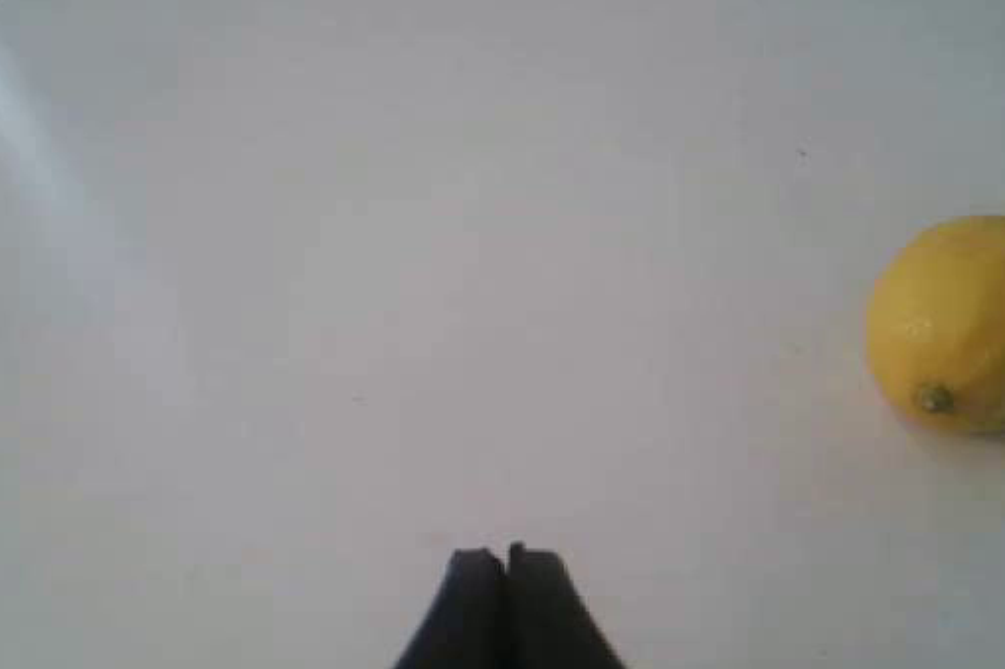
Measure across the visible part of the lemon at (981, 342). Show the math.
Physical size ≈ 5.9 cm
Endpoints: (981, 216), (981, 434)
Apparent size = 434 − 216 = 218 px
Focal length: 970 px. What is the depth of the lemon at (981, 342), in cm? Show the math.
Distance from the camera = focal length × physical size / apparent size = 970 × 5.9 / 218 = 26.3 cm
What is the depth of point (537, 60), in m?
0.489
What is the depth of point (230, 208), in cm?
42.9
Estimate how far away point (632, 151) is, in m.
0.414
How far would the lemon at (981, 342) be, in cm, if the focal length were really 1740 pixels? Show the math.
Distance from the camera = focal length × physical size / apparent size = 1740 × 5.9 / 218 = 47.1 cm
